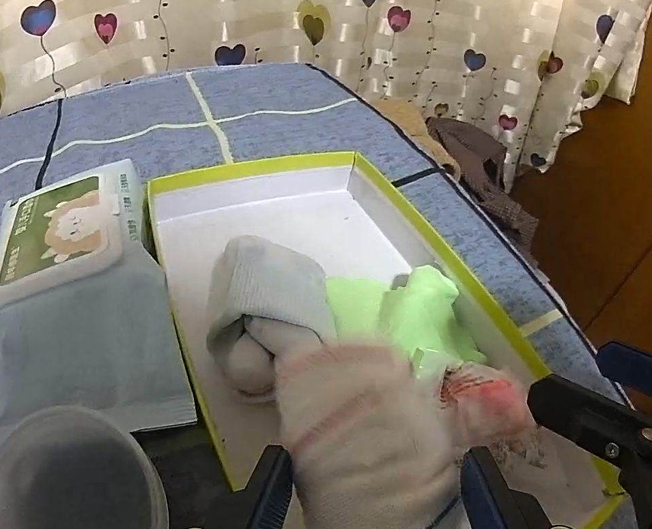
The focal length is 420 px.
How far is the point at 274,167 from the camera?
0.945 ft

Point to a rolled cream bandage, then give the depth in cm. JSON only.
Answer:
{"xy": [376, 472], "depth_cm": 8.7}

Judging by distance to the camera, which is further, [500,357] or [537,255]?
[537,255]

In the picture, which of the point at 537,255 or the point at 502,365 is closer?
the point at 502,365

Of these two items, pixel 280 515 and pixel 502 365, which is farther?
pixel 502 365

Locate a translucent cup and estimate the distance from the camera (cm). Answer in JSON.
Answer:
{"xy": [69, 506], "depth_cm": 9.6}

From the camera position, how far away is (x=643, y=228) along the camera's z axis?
0.72 meters

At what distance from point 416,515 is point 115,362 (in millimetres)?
118

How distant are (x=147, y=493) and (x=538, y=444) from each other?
166mm

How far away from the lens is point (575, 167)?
0.84 meters

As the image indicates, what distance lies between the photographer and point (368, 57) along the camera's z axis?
66.0 centimetres

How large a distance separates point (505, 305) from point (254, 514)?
223 mm

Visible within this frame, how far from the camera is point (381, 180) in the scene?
0.29 meters

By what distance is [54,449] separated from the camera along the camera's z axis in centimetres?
10.5

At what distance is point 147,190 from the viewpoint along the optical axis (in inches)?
9.53

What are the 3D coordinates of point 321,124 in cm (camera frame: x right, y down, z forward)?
(-0.7, -13.9, 39.9)

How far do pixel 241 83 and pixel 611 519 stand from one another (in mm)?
541

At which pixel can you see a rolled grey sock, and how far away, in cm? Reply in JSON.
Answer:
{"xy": [267, 302], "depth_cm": 17.6}

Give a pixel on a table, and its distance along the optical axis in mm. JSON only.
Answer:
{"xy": [274, 111], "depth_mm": 418}

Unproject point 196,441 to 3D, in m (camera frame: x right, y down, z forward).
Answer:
(-0.059, 0.075, 0.168)

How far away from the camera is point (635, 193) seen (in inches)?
28.31

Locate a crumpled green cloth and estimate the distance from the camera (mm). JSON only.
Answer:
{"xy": [410, 315], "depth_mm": 210}
